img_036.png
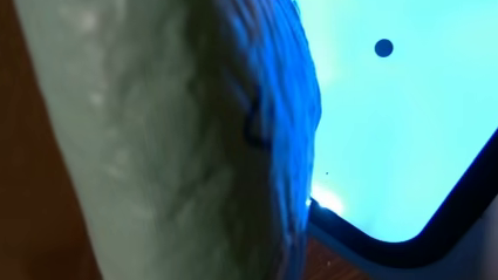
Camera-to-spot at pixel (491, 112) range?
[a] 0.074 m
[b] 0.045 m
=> a
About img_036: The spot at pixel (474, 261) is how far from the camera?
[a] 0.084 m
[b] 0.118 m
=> a
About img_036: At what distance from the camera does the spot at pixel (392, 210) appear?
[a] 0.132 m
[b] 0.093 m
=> b
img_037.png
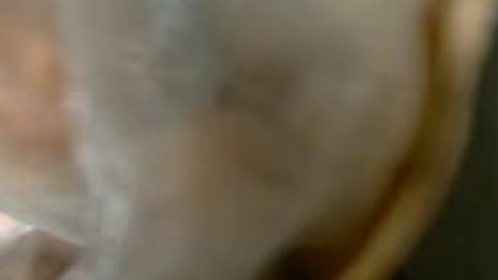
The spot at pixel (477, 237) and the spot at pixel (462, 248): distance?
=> 0.003 m
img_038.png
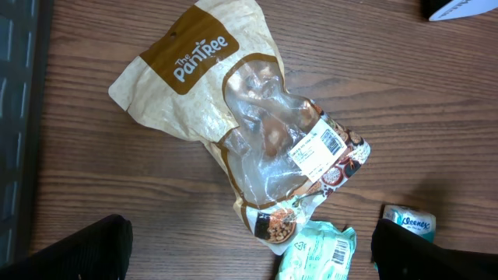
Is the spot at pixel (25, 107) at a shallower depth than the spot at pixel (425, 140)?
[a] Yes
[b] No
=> a
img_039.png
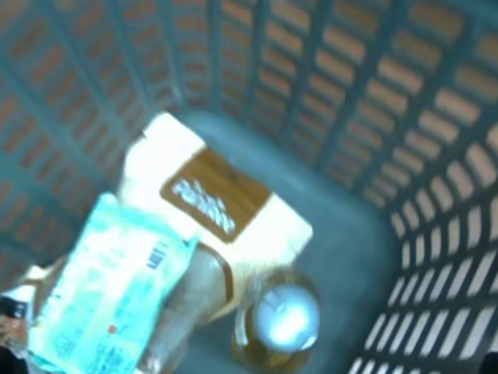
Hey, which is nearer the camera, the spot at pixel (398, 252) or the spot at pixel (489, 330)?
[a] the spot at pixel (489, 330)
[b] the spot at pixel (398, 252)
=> a
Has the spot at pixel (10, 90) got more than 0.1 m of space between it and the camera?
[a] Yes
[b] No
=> a
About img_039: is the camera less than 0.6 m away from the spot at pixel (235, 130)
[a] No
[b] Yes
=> b
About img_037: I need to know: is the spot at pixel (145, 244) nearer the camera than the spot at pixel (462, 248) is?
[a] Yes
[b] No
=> a
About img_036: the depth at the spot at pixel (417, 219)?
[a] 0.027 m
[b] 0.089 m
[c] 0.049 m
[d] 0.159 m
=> b
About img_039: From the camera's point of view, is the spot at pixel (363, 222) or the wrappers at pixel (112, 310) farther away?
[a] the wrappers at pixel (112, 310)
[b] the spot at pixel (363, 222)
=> b
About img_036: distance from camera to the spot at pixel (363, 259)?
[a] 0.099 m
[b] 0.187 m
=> a
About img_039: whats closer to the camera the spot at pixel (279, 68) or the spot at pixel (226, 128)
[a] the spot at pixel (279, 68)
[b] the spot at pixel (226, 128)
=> a
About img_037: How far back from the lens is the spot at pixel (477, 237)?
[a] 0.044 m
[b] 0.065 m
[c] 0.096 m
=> c
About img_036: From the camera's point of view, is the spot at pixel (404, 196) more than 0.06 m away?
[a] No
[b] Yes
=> b
